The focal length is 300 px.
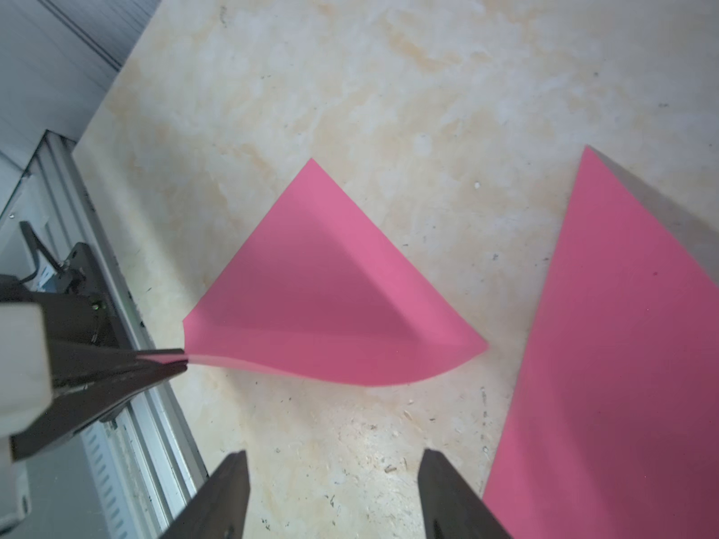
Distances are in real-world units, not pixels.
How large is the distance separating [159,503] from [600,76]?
44.6cm

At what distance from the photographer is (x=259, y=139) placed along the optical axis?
0.274 m

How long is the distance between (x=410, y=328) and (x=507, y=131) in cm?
13.0

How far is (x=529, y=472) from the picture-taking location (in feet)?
0.556

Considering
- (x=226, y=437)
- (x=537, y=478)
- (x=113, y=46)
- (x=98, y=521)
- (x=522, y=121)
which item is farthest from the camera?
(x=113, y=46)

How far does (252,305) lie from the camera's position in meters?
0.253

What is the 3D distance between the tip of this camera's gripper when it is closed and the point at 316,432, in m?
0.139

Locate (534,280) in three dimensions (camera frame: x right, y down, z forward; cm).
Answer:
(10.0, 0.6, 18.3)

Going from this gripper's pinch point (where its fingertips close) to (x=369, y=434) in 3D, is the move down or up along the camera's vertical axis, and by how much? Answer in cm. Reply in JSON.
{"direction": "down", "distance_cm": 5.0}

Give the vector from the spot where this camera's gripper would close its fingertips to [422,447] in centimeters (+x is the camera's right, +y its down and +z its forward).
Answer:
(4.6, 5.0, 9.8)

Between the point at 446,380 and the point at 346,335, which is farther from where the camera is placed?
the point at 346,335

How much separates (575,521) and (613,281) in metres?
0.118

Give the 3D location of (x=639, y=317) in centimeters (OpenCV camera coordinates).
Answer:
(14.1, 2.3, 16.4)

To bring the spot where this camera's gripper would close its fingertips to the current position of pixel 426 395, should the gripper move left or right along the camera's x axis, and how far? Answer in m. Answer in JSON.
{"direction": "right", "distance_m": 0.049}

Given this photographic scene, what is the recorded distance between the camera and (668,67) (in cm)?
17.7

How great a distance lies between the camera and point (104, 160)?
0.364 m

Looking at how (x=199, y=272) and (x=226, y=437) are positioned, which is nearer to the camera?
(x=226, y=437)

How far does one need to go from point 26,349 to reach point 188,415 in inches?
9.05

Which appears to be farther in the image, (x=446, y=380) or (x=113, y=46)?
(x=113, y=46)

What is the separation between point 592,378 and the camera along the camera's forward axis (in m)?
0.166

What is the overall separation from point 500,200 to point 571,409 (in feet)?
0.379

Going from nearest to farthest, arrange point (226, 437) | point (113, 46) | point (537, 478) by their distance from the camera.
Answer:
1. point (537, 478)
2. point (226, 437)
3. point (113, 46)

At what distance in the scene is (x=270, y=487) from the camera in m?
0.223

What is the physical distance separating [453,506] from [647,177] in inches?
7.48

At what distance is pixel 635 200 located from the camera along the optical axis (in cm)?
17.2

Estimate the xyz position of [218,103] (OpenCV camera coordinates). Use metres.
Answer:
(-0.143, -0.155, 0.300)

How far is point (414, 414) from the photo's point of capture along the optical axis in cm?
19.5
